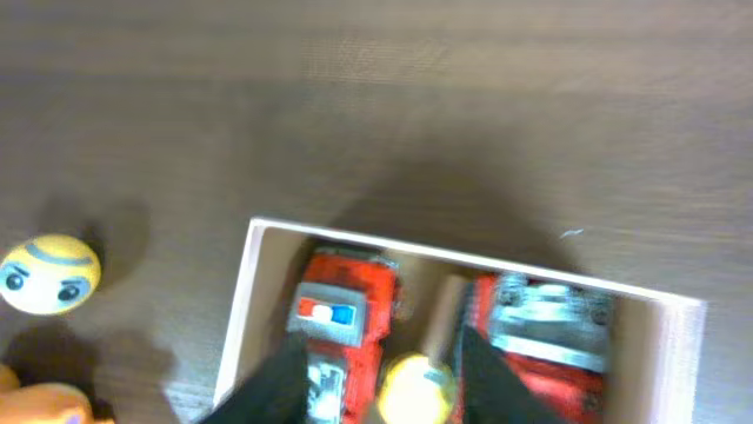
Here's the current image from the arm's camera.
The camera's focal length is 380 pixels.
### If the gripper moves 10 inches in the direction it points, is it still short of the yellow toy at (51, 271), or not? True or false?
false

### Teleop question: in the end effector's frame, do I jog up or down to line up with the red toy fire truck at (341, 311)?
down

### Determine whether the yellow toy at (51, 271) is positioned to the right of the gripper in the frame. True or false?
false

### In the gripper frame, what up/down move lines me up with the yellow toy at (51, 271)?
3.1 inches down

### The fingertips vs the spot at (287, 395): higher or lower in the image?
higher

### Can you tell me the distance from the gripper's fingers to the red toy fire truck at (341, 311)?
4.3 inches

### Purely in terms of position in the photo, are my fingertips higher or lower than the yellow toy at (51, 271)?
lower

